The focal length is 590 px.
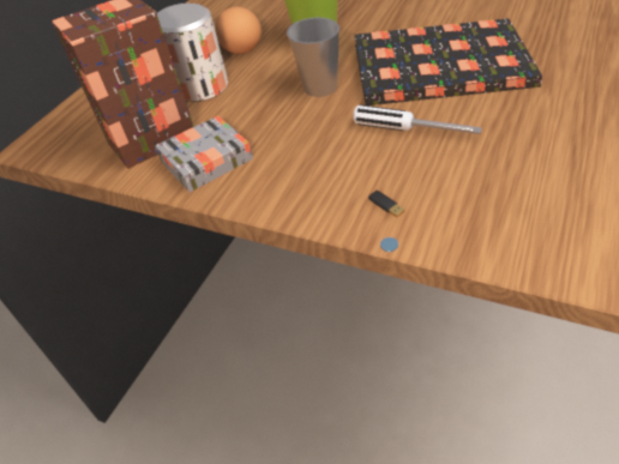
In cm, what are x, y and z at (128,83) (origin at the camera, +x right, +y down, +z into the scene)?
(-19.7, -16.4, 66.6)

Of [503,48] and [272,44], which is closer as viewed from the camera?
[503,48]

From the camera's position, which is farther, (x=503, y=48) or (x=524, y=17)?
(x=524, y=17)

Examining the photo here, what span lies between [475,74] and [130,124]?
432 mm

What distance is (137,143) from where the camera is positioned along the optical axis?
2.348ft

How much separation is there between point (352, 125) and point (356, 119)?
1.8 cm

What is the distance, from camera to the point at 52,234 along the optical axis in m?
1.146

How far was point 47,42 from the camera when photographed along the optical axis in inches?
40.38

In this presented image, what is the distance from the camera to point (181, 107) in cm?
72.1

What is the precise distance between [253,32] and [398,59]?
0.707 ft

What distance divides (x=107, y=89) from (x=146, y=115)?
58 millimetres

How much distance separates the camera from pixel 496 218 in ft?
1.964

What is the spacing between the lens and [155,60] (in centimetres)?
66.7

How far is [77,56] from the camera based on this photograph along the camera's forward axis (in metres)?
0.619

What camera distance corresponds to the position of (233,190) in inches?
26.81

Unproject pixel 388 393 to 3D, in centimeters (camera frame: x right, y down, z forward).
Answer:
(18.1, 36.9, 137.5)
